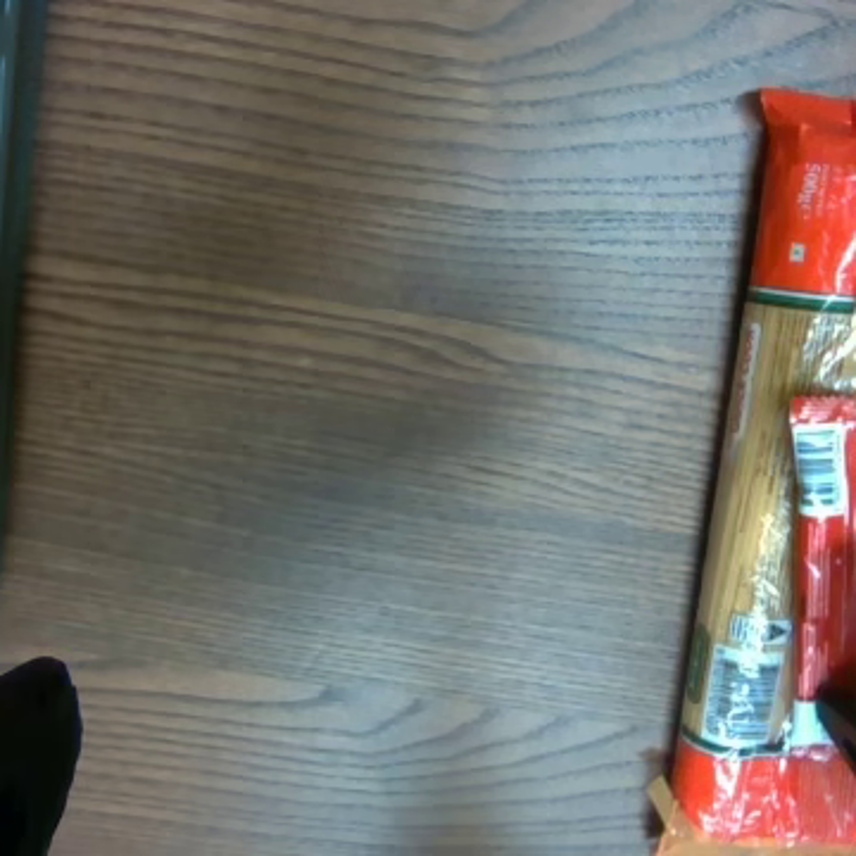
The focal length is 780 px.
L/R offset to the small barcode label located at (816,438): right 4.7 inches
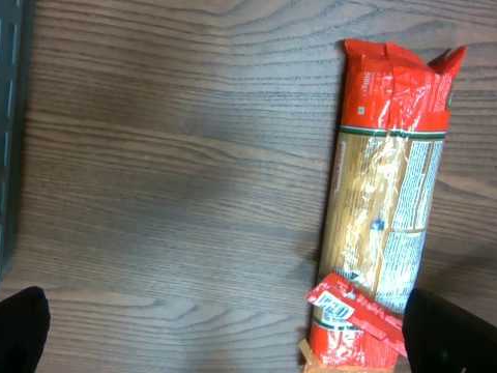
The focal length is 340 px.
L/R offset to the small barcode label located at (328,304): right 3.8 inches
